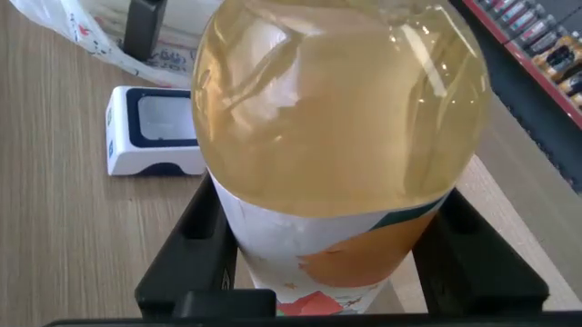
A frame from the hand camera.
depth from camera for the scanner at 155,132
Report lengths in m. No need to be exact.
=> Approximately 0.33 meters.
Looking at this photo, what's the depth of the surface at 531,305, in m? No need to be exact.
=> 0.06 meters from the camera.
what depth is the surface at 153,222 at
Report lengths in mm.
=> That's 338 millimeters.
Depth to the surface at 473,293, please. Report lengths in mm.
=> The surface at 473,293 sits about 64 millimeters away.
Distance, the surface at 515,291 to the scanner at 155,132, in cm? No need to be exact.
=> Just about 34 centimeters.
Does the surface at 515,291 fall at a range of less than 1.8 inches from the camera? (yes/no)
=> No
